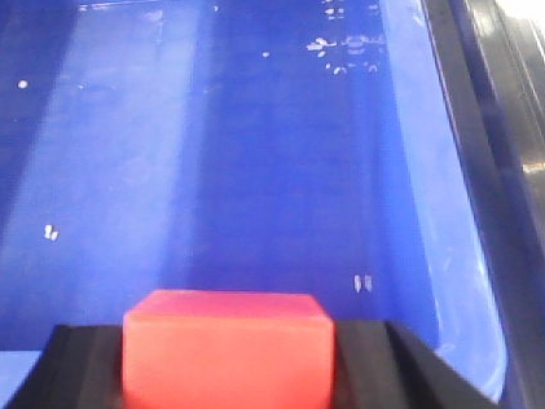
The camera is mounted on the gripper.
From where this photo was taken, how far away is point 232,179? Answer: 45.3 centimetres.
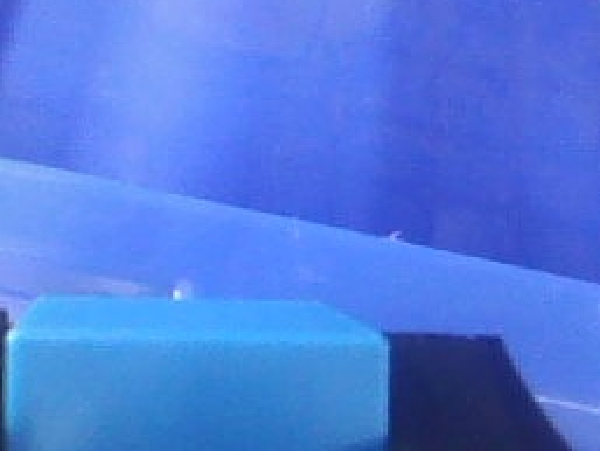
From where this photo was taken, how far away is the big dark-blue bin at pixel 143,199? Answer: 17.9 centimetres.
